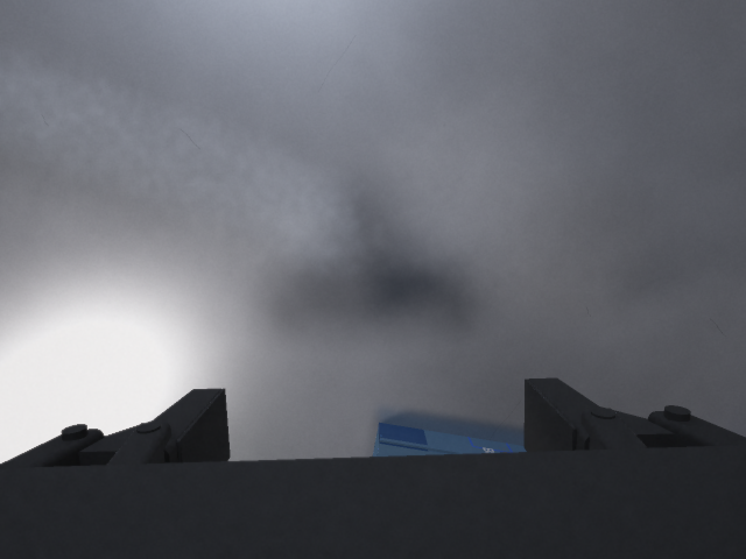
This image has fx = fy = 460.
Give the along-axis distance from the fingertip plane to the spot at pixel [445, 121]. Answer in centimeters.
About 5.9 cm along the axis.
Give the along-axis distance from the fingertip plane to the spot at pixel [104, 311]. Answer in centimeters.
About 5.9 cm along the axis.
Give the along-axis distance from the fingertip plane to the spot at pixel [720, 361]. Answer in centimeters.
About 6.2 cm along the axis.
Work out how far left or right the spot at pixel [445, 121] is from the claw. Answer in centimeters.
2.7 cm to the right, roughly.
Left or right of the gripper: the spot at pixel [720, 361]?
My answer: right.
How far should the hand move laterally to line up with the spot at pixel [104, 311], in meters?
Roughly 0.106 m to the left.
